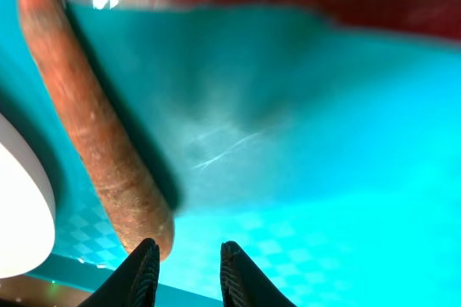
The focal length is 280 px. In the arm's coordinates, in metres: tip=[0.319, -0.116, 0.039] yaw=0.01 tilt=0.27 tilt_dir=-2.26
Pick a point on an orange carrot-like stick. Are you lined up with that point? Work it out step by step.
Orange carrot-like stick: pixel (137, 209)
Going straight down, the gripper lands at: (205, 171)
Gap right in the picture ~ -0.026 m
Gap up in the picture ~ -0.006 m
Picture right, in the arm's axes = (cos(yaw), sin(yaw)) = (cos(0.01), sin(0.01)) = (1.000, 0.010)
Picture up, in the arm's axes = (-sin(yaw), cos(yaw)) = (-0.010, 1.000)
Move = gap right * picture right + gap up * picture up = -0.026 * (1.000, 0.010) + (-0.006) * (-0.010, 1.000) = (-0.026, -0.006) m
Goal = tip + move = (0.319, -0.116) + (-0.026, -0.006) = (0.293, -0.122) m
Length of the move = sqrt((-0.026)**2 + (-0.006)**2) = 0.027 m
Lined up (within 0.02 m)? 0.027 >= 0.02, so no
